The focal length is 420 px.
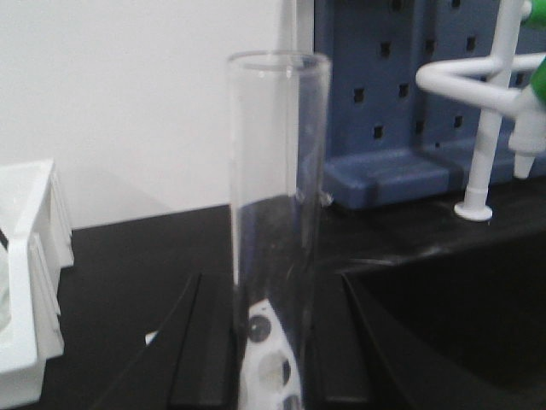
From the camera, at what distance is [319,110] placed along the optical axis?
8.6 centimetres

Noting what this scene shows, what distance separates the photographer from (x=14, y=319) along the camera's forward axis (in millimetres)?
263

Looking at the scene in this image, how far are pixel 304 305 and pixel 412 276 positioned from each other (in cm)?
39.9

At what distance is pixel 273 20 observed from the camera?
52.5cm

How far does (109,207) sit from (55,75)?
0.553ft

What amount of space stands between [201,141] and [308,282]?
477 millimetres

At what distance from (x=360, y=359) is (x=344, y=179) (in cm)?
46.2

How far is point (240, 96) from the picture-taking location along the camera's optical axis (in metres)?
0.083

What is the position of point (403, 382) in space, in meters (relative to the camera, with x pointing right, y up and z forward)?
(0.021, -0.030, 0.068)

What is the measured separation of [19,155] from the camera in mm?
488

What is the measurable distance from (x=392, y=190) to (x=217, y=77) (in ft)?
0.860

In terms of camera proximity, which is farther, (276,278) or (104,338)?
(104,338)

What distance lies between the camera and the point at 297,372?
0.298 feet

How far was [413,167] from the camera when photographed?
0.571 metres

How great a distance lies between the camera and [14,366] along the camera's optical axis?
257 millimetres

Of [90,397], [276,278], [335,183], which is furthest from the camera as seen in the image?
[335,183]

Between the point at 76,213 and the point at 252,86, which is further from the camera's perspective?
the point at 76,213

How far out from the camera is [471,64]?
0.449m

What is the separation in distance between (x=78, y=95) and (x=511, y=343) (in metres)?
0.623

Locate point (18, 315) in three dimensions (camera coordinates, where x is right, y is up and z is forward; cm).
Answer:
(-15.8, -7.7, 26.5)

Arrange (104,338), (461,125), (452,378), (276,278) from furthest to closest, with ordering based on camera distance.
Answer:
(461,125), (104,338), (276,278), (452,378)

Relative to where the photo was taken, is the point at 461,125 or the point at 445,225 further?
the point at 461,125

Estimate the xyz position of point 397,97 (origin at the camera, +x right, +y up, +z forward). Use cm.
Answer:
(17.4, 13.1, 59.0)
